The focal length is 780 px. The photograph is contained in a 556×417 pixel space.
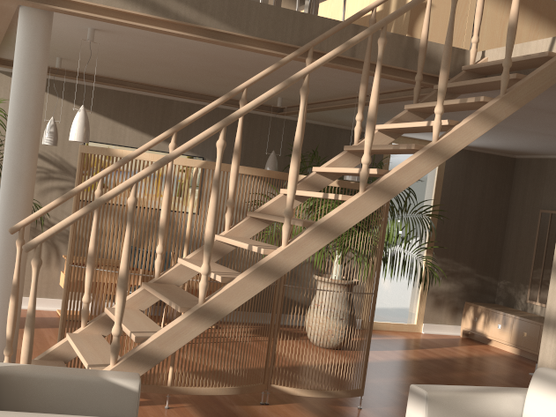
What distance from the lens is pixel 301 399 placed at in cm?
576

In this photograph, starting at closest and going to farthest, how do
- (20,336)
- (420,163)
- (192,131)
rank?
(420,163)
(20,336)
(192,131)

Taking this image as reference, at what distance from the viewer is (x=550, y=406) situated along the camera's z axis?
403 cm

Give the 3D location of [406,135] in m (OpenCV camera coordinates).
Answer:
(1.54, -0.87, 9.43)

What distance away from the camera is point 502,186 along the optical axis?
33.6 feet

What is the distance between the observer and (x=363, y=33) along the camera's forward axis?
167 inches

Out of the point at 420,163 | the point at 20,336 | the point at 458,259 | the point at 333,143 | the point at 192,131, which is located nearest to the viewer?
the point at 420,163

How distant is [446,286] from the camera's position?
1001 centimetres

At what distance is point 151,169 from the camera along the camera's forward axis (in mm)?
3833

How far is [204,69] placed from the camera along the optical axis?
266 inches

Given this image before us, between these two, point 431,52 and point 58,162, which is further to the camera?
point 58,162

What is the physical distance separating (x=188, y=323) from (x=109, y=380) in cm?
62

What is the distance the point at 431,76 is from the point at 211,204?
242 cm

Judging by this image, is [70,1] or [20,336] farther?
[20,336]

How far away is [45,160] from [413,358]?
430 centimetres

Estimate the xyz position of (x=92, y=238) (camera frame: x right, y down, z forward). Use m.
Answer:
(-1.12, 0.18, 4.66)

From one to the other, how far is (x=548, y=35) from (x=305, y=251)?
431 centimetres

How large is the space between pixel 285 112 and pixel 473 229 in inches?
123

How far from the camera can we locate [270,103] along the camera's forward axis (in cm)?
863

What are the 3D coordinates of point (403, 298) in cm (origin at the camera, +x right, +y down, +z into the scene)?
(157, 113, 979)

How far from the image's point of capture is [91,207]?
12.2ft

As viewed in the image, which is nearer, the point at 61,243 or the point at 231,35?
the point at 231,35

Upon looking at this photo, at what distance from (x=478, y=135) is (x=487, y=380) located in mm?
3612
